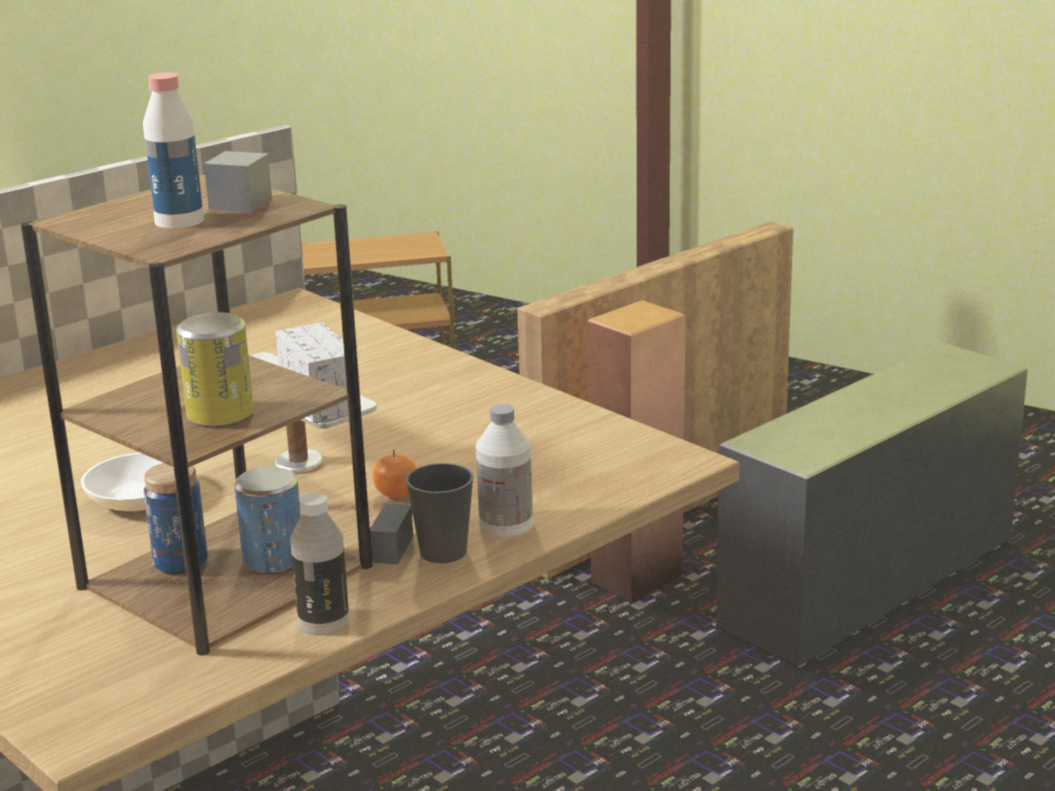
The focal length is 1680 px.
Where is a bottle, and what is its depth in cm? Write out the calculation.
Location: (504, 475)
Edge pixels: (501, 404), (506, 536)
Size in the image = sqrt((506 - 501)^2 + (536 - 404)^2) = 132 px
True size ≈ 16.6 cm
Depth = focal length * true size / size in the image = 1680 * 16.6 / 132 = 211.3 cm
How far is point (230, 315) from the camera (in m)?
1.845
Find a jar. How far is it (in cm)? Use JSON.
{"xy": [169, 518], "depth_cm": 195.6}
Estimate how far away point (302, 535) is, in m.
1.829
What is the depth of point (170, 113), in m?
1.732
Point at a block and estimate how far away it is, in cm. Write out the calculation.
Location: (237, 181)
Edge pixels: (205, 184), (270, 179)
Size in the image = sqrt((270 - 205)^2 + (184 - 179)^2) = 65 px
True size ≈ 7.1 cm
Depth = focal length * true size / size in the image = 1680 * 7.1 / 65 = 183.5 cm
